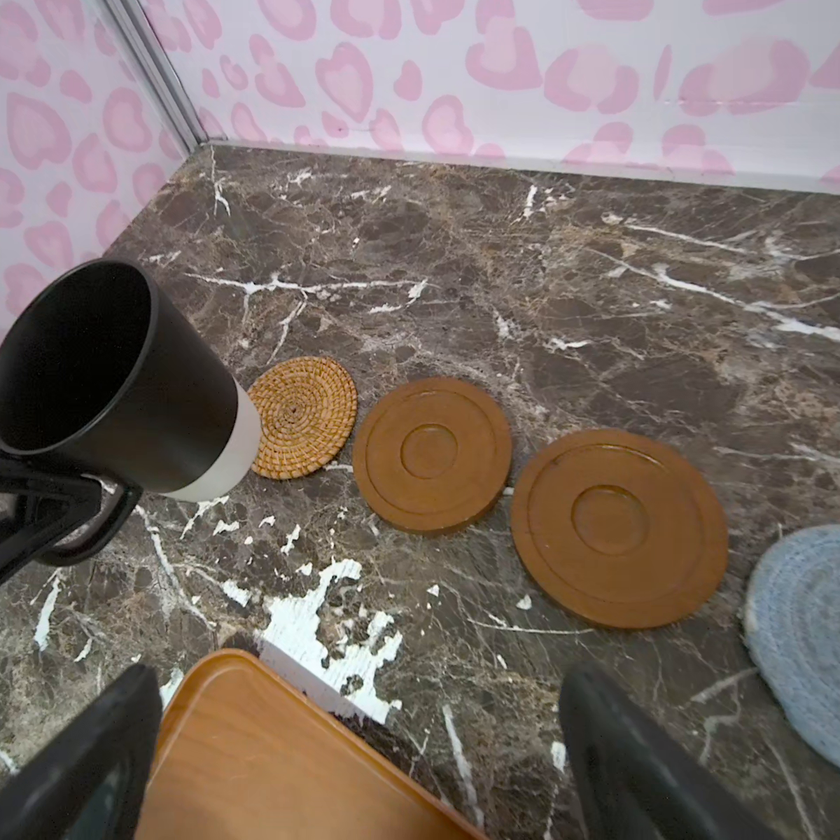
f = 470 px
The horizontal and vertical correction to target the orange-brown tray at <259, 765> is 52 mm to the left and 197 mm down.
The axial distance from the jaws to the handle at <68, 555> is 101 mm.
In the gripper's forward direction, the gap from the tips to the wooden coaster at <306, 397> measures 289 mm.
Seen from the wrist camera, the handle at <68, 555> is offset from the fingertips by 124 mm to the left.
